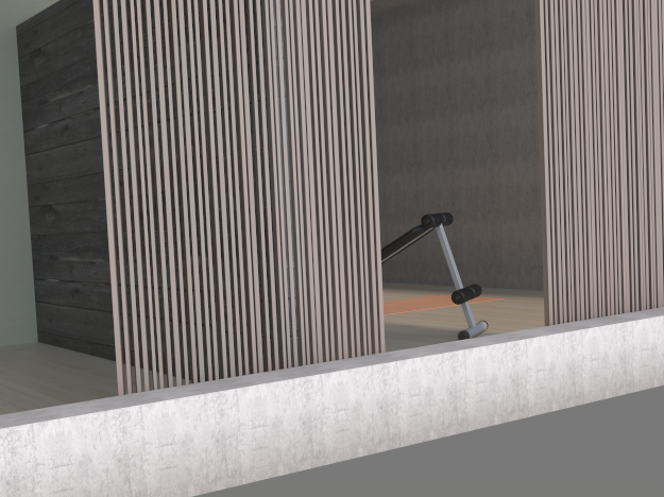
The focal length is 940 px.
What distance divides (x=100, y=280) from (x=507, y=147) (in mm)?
4427

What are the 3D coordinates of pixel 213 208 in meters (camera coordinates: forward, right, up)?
(3.16, -0.40, 0.13)

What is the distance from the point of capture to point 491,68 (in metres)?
8.66

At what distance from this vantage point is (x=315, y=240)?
339 cm

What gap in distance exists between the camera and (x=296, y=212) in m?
3.34

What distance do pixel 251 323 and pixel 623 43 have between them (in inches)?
91.5

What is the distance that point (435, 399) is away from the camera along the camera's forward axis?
3.47 meters

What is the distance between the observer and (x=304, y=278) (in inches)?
132

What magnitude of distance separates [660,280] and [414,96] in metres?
5.18

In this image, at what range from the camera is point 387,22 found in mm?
9734

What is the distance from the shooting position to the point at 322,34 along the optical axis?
3421 millimetres

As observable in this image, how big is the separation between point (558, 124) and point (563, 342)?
96 centimetres

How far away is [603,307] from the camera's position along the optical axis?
14.3 ft

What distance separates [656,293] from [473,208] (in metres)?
4.39

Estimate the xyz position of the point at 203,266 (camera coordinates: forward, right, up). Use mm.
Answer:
(3115, -428, -58)

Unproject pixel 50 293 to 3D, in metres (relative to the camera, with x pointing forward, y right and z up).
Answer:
(6.09, -1.85, -0.30)

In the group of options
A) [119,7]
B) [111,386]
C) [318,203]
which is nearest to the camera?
[318,203]

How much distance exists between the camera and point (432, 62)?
9.25 m

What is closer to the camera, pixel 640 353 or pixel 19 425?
pixel 19 425

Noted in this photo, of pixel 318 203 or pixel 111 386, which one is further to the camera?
pixel 111 386

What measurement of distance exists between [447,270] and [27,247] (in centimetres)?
436

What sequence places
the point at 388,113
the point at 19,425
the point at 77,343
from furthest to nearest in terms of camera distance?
the point at 388,113
the point at 77,343
the point at 19,425

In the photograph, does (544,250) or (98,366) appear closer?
(544,250)
